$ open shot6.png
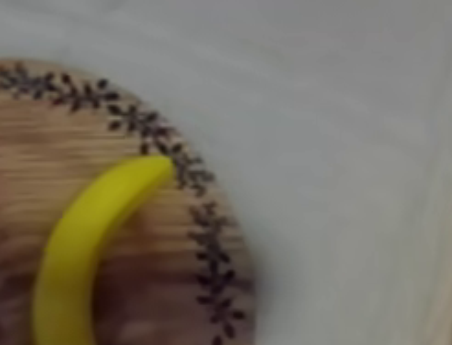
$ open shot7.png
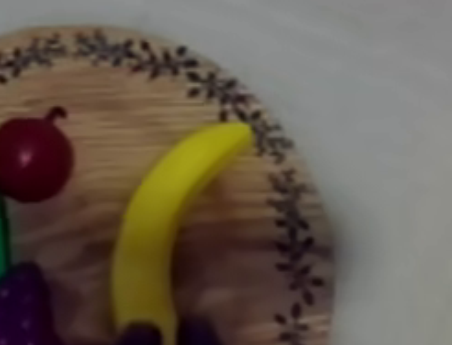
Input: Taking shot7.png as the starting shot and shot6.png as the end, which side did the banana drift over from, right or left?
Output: Right.
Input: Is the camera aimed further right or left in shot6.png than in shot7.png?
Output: Right.
